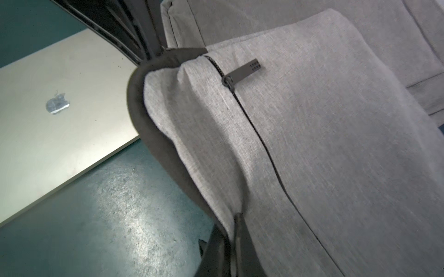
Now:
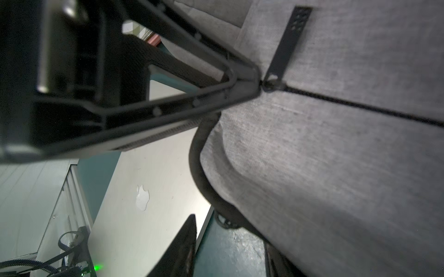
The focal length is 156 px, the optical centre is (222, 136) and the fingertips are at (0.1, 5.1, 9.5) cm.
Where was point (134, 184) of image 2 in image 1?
[52, 86]
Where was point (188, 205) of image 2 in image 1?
[109, 133]
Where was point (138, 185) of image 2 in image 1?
[58, 90]
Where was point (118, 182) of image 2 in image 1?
[30, 71]
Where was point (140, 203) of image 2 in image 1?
[51, 105]
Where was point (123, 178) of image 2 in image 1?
[37, 71]
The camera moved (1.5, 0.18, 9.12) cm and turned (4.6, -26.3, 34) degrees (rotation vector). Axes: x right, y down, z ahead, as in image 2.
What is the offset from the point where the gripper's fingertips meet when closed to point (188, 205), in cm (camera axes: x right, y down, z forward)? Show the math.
In image 1: (109, 133)
Lens distortion: small, but non-square pixels can throw off triangulation
Depth by eye ≈ 18.4 cm
Right of the camera ≈ -4.1 cm
Down from the camera ≈ 7.6 cm
Offset = (right, down, depth) - fingertips = (-4.1, 7.6, 18.4) - (0.1, 5.1, 9.5) = (-4.2, 2.5, 8.9) cm
Between the fingers? no
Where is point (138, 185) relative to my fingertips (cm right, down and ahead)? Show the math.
In image 1: (58, 90)
Lens distortion: small
Corrected for the turn = (58, 90) rotated by (-4.6, 26.3, -34) degrees = (167, 168)
Disparity in x = 167 - 138 = 29 px
Pixels from centre = 167 - 222 = -55 px
Depth = (focal length · move right - pixels from centre · move ahead) / disparity = (156 · 1.5 - (-55) · 9.12) / 29 = (234 - (-501.6)) / 29 = 735.6 / 29 = 25.4 cm
Right of the camera ≈ -13.7 cm
Down from the camera ≈ 7.3 cm
Offset = (right, down, depth) - fingertips = (-13.7, 7.3, 25.4) - (0.1, 5.1, 9.5) = (-13.8, 2.2, 15.9) cm
Between the fingers? no
